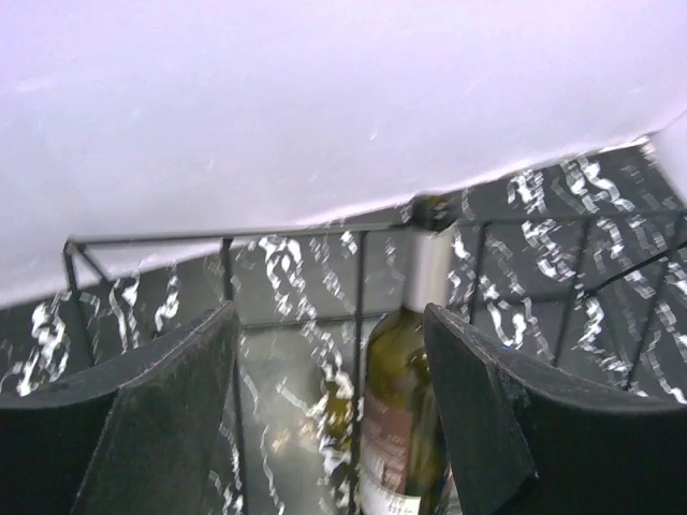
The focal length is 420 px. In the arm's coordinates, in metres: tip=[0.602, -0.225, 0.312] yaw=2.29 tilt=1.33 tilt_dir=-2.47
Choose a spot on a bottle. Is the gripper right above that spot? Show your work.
Bottle: at (404, 460)
Where the gripper would land: (278, 409)
Offset right in the image ≈ 0.081 m
Offset up in the image ≈ -0.046 m
Image right, in the arm's axes = (cos(yaw), sin(yaw)) = (cos(2.29), sin(2.29)) = (-0.659, 0.752)
Image up, in the arm's axes = (-sin(yaw), cos(yaw)) = (-0.752, -0.659)
Move = offset right * image right + offset up * image up = 0.081 * (-0.659, 0.752) + (-0.046) * (-0.752, -0.659) = (-0.019, 0.091) m
New position = tip + move = (0.602, -0.225) + (-0.019, 0.091) = (0.583, -0.134) m
Distance to move = sqrt((-0.019)^2 + 0.091^2) = 0.093 m
Lined up (within 0.02 m)? 0.093 >= 0.02, so no
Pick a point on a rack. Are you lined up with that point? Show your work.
Rack: at (79, 247)
Where the gripper would land: (278, 409)
Offset right in the image ≈ -0.193 m
Offset up in the image ≈ 0.130 m
Image right, in the arm's axes = (cos(yaw), sin(yaw)) = (cos(2.29), sin(2.29)) = (-0.659, 0.752)
Image up, in the arm's axes = (-sin(yaw), cos(yaw)) = (-0.752, -0.659)
Move = offset right * image right + offset up * image up = -0.193 * (-0.659, 0.752) + 0.130 * (-0.752, -0.659) = (0.029, -0.231) m
New position = tip + move = (0.602, -0.225) + (0.029, -0.231) = (0.631, -0.456) m
Distance to move = sqrt(0.029^2 + (-0.231)^2) = 0.233 m
Lined up (within 0.02 m)? 0.233 >= 0.02, so no
